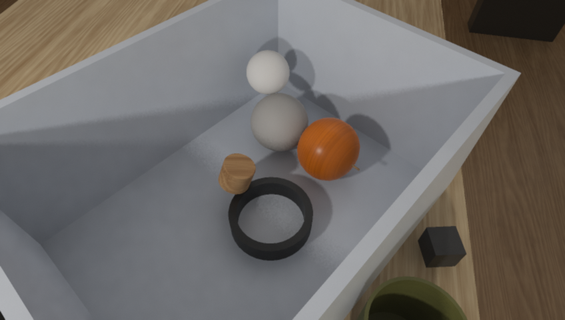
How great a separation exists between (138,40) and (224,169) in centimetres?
15.3

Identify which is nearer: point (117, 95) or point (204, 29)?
point (117, 95)

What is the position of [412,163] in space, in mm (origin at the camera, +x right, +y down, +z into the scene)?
(168, 4, 474)

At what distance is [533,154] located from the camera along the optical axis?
4.923ft

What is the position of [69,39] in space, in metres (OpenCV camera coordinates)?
(-0.377, -0.214, 0.646)

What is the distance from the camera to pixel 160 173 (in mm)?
462

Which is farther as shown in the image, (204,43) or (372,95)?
(372,95)

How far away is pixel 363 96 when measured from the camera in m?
0.465

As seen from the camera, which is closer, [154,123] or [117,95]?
[117,95]

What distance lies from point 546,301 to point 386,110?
3.570 ft

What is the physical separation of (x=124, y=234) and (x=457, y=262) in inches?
14.23

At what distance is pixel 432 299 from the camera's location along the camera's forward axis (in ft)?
0.983

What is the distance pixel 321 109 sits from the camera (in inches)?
21.10

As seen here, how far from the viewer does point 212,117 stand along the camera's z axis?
50.1cm

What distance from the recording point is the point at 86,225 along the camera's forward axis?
41.5 cm

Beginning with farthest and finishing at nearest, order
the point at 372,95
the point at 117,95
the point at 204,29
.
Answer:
the point at 372,95 > the point at 204,29 > the point at 117,95

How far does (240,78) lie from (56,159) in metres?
0.243

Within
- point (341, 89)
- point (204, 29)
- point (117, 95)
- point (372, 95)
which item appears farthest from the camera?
point (341, 89)

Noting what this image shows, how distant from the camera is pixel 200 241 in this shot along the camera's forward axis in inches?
15.90

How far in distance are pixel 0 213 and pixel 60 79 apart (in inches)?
5.31

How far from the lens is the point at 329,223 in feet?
1.375

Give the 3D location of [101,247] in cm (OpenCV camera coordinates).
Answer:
(-19.7, 9.6, 39.9)

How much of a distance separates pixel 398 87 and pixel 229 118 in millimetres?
235
